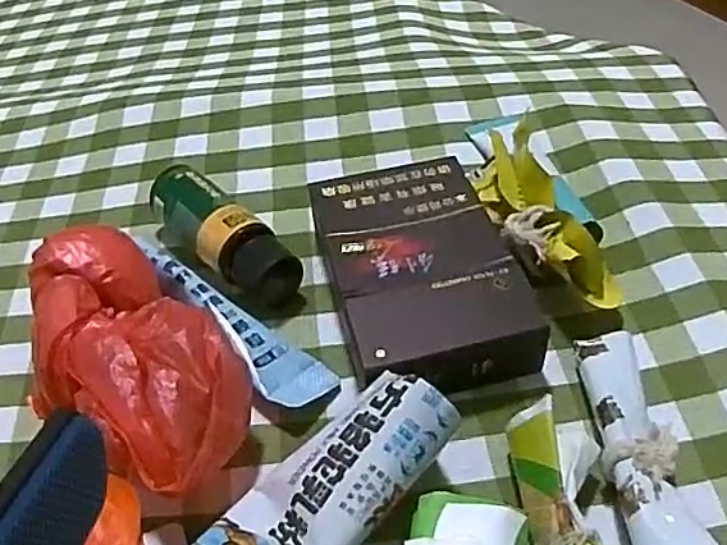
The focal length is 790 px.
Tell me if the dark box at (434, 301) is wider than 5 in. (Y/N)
N
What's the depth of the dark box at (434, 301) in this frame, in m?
0.225
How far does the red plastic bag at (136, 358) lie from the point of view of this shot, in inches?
7.5
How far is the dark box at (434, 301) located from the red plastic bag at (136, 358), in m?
0.085
